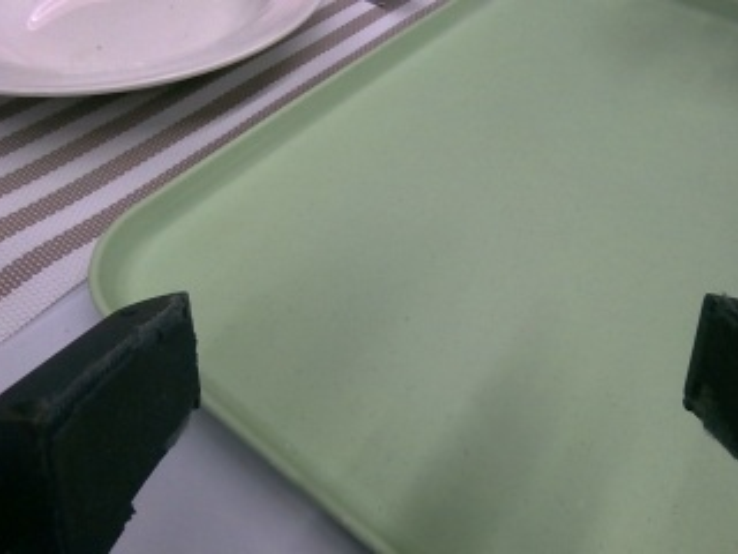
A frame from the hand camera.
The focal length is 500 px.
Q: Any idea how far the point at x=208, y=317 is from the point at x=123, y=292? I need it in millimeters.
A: That's roughly 32 millimeters.
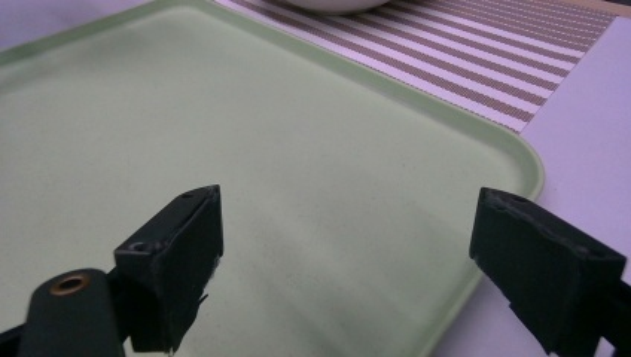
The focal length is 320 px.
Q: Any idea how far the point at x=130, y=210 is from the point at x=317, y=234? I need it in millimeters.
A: That's roughly 101 millimeters.
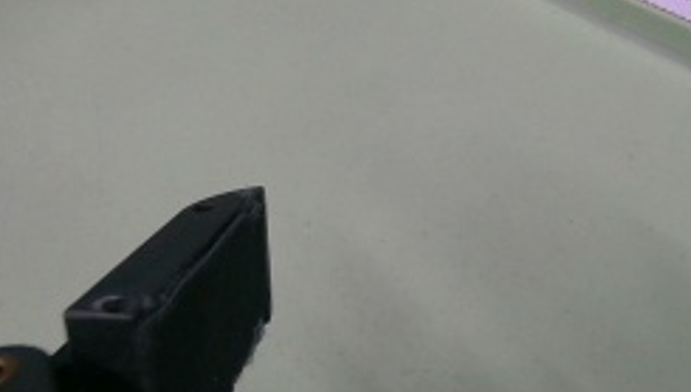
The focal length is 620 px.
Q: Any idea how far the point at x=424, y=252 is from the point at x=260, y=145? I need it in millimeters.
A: That's roughly 66 millimeters.
